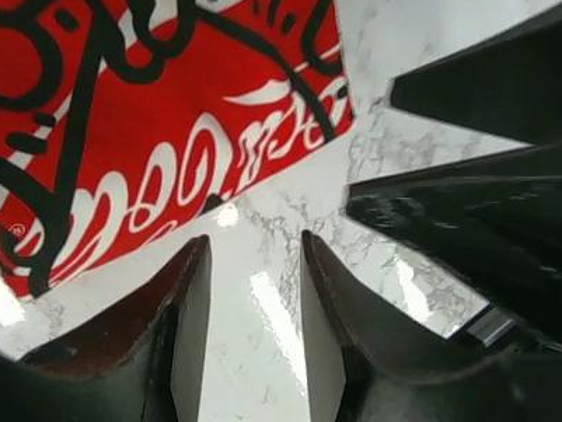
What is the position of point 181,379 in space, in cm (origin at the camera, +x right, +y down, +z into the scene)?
(-1.7, 2.8, 9.3)

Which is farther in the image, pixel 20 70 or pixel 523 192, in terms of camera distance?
pixel 20 70

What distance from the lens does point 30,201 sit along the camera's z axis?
0.185 meters

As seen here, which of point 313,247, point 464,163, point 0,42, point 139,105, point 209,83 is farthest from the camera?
point 209,83

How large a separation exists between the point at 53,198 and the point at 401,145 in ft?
0.766

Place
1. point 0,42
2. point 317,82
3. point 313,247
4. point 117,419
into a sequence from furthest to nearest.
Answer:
point 317,82, point 0,42, point 313,247, point 117,419

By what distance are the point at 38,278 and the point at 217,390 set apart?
0.183 m

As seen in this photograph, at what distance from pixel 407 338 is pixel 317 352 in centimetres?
2.8

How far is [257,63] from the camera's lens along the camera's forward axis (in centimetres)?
24.5

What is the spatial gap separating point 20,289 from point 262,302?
0.166 metres

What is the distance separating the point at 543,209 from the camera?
0.153 meters

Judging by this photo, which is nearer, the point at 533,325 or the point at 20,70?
the point at 533,325

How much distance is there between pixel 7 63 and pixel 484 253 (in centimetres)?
17.3

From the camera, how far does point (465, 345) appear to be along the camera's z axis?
485 mm

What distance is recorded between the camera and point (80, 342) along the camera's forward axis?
0.077m

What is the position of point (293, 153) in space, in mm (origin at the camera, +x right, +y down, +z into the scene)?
(6, -31, 291)

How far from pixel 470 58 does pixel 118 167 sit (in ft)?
0.455

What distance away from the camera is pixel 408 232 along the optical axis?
0.178m

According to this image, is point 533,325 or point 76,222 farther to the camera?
point 76,222

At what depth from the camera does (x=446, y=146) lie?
0.379 meters

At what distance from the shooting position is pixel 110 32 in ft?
0.671

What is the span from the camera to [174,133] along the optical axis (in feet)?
0.731

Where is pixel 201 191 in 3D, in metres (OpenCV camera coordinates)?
(-0.036, -0.009, 0.245)
